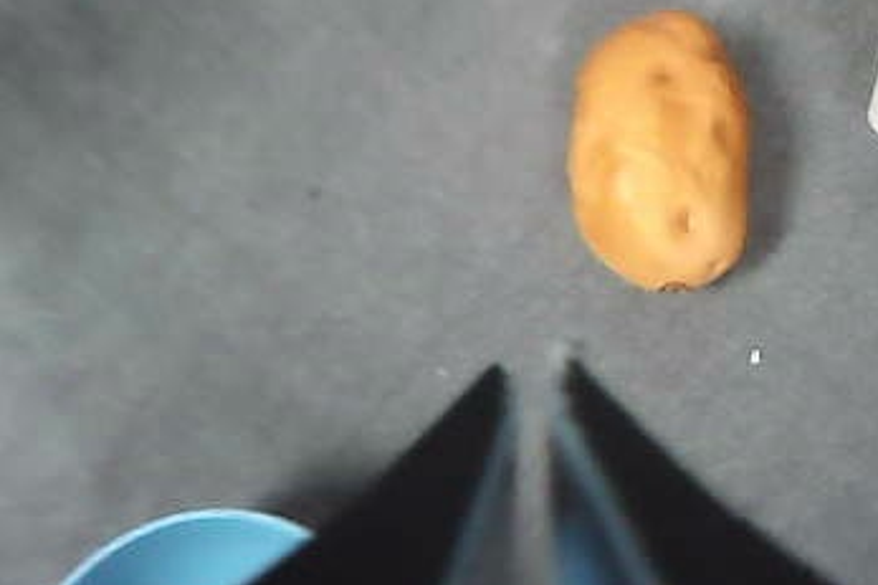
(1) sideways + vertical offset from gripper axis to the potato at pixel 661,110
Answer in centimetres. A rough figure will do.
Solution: 4 centimetres right; 4 centimetres down.
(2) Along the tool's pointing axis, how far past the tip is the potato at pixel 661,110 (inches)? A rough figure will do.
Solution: 9 inches.
